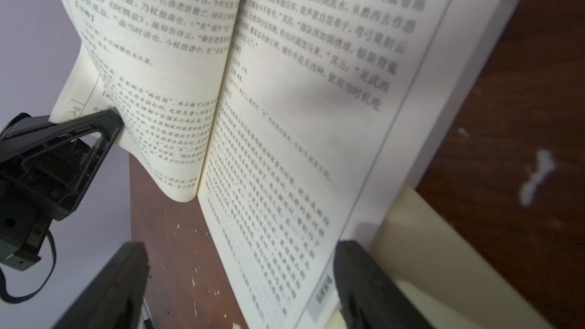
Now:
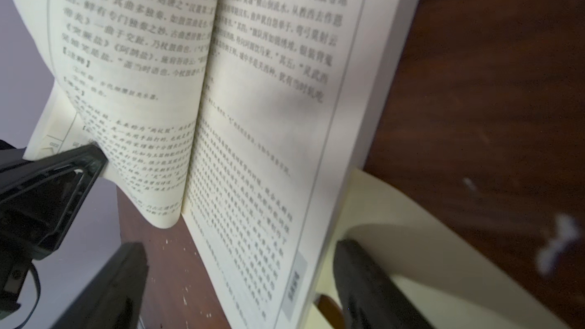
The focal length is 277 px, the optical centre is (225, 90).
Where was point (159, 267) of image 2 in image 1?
[169, 252]
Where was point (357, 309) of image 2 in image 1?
on the gripper
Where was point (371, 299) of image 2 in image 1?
on the gripper
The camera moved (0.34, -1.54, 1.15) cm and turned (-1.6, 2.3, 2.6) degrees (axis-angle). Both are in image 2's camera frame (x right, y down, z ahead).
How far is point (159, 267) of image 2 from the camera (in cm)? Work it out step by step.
In image 1: (169, 252)
Lens distortion: small, but non-square pixels can throw off triangulation
Estimated depth ~ 30.0 cm
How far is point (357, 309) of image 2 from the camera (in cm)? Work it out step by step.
In image 1: it moves with the camera, so can't triangulate
Estimated depth ~ 6.5 cm
